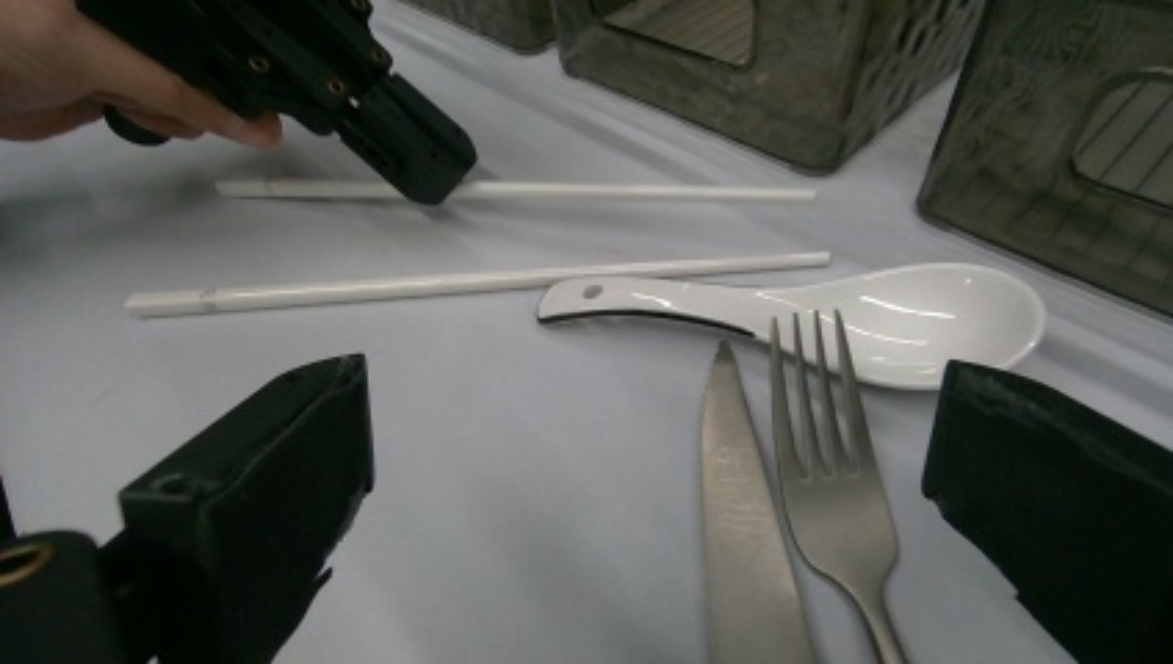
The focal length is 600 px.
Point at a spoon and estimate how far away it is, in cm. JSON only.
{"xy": [939, 311], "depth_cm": 16.0}
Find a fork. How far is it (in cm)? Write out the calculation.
Position in the image: (828, 474)
Edges: (783, 503), (880, 479)
Span in pixels = √((880 - 783)² + (503 - 479)²) = 100 px
True span ≈ 2.4 cm
Depth = focal length · true span / span in pixels = 600 · 2.4 / 100 = 14.4 cm
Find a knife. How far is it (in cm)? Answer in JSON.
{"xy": [756, 615], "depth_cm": 12.9}
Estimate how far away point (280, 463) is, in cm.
6.6
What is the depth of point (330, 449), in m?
0.075
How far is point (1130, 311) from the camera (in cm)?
16.4
